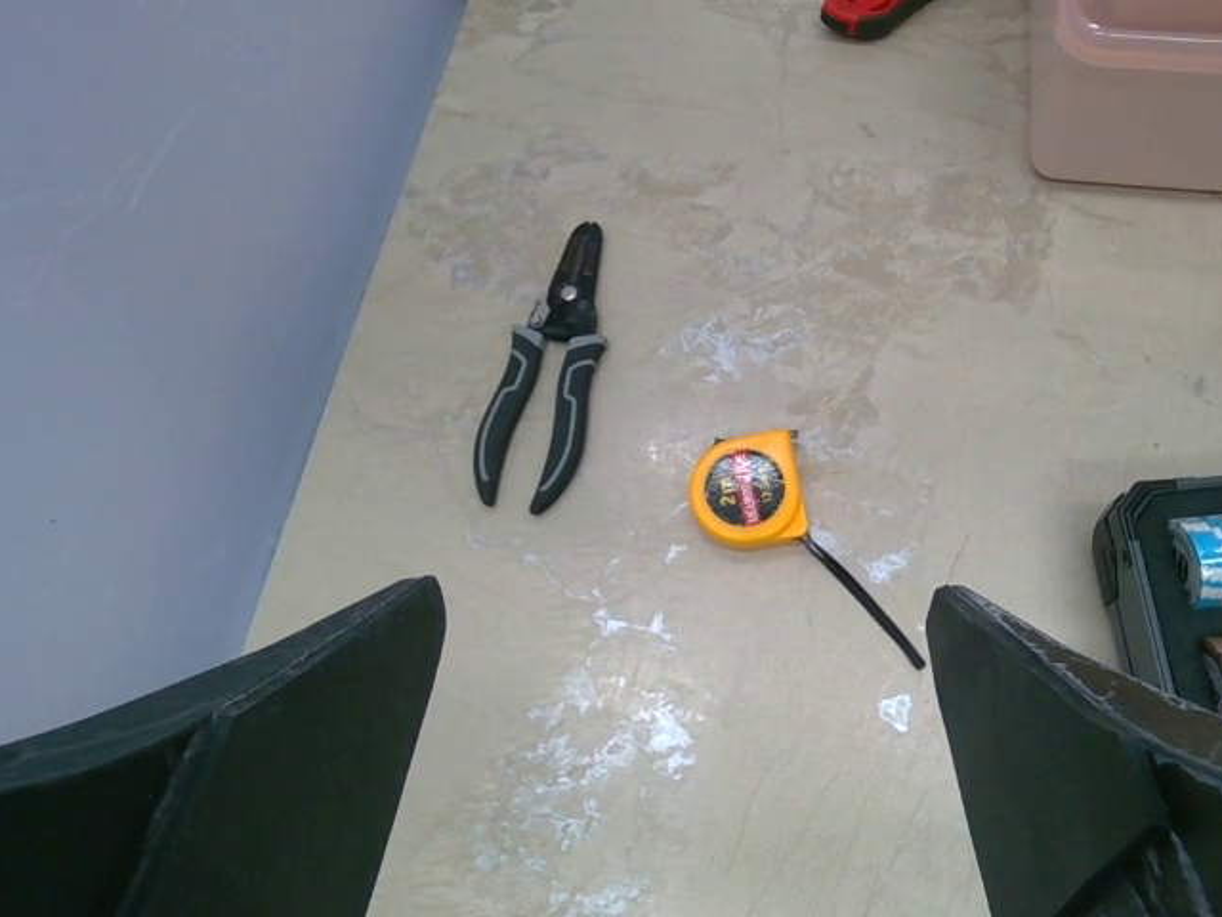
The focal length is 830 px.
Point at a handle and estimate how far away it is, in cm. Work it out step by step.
Location: (587, 344)
Edge pixels: (550, 506), (589, 334)
Size in the image = √((589 - 550)² + (506 - 334)²) = 176 px
True size ≈ 9.8 cm
Depth = focal length · true size / size in the image = 830 · 9.8 / 176 = 46.2 cm
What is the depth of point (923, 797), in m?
0.380
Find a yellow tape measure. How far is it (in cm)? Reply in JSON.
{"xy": [745, 497], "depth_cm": 41.2}
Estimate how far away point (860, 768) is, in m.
0.386
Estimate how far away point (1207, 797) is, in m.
0.064
